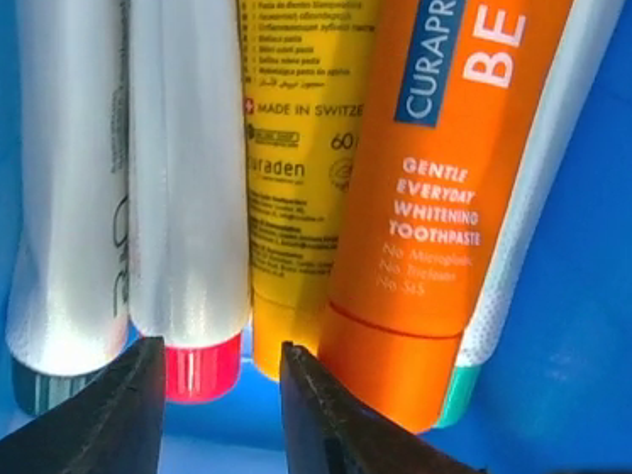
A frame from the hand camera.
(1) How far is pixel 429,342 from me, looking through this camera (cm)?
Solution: Close to 12.8 centimetres.
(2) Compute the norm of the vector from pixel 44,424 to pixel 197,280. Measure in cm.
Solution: approx 6.1 centimetres
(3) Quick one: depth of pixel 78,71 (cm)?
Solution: Its depth is about 12.2 centimetres.
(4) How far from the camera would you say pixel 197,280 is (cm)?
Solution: 14.7 centimetres, roughly.
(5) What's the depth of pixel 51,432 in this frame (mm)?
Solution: About 86 millimetres from the camera.
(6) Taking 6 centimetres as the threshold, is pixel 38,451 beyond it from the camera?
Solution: Yes.
